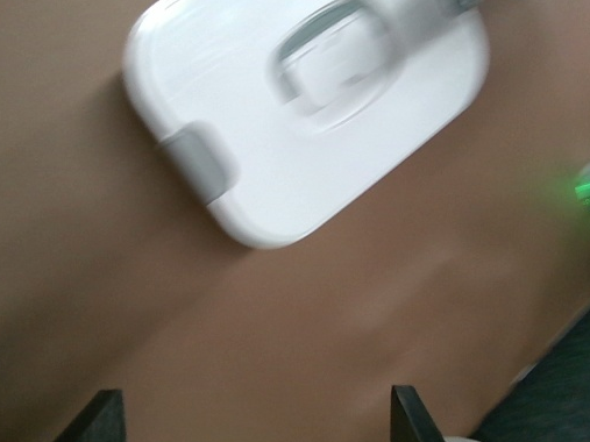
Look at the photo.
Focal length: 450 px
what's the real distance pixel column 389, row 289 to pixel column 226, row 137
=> approx. 40.7 centimetres
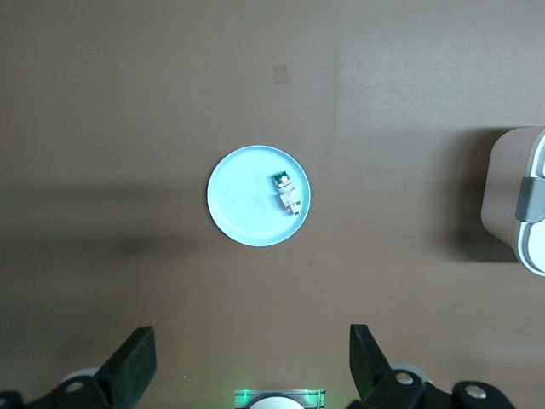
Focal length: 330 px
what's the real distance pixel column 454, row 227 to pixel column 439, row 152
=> approx. 14.8 centimetres
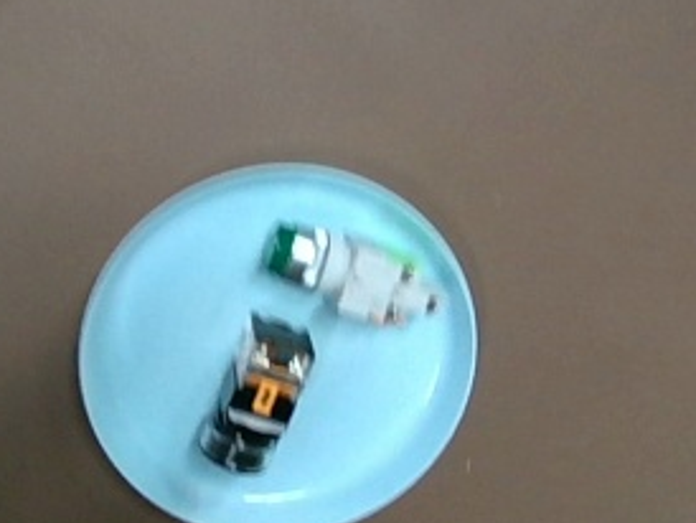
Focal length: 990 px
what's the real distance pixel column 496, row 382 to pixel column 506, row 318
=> approx. 3.4 centimetres
